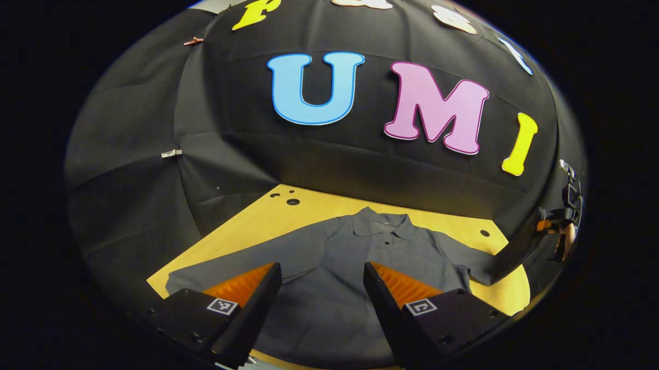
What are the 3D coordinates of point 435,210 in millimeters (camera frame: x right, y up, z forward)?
(463, -123, 654)

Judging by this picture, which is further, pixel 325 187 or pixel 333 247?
pixel 325 187

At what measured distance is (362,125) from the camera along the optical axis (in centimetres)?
54.4

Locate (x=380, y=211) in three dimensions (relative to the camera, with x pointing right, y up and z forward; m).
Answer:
(0.202, -0.117, 0.668)

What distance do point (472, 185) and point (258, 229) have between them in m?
0.809

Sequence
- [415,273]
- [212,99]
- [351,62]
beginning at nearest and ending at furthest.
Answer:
1. [415,273]
2. [351,62]
3. [212,99]

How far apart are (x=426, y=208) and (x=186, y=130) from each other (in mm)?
1136

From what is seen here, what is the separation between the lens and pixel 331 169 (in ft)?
2.244

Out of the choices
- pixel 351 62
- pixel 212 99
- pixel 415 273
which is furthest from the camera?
pixel 212 99

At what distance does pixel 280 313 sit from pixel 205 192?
72.0 cm

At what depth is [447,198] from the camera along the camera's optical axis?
0.599 meters

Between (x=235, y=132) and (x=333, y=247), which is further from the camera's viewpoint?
(x=235, y=132)

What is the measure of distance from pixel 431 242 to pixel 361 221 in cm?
25.9

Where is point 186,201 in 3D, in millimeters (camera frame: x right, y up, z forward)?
(-659, -82, 612)

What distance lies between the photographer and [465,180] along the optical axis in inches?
20.65

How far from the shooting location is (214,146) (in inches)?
26.76

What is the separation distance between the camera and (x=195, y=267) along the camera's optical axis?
0.284 m

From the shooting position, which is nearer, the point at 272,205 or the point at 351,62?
the point at 351,62

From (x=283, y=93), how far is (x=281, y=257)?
1.956 feet

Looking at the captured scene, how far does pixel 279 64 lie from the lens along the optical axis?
47.3 centimetres

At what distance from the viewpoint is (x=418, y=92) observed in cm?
42.4

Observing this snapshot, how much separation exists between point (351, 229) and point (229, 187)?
62.3 cm

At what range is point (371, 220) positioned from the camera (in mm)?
596
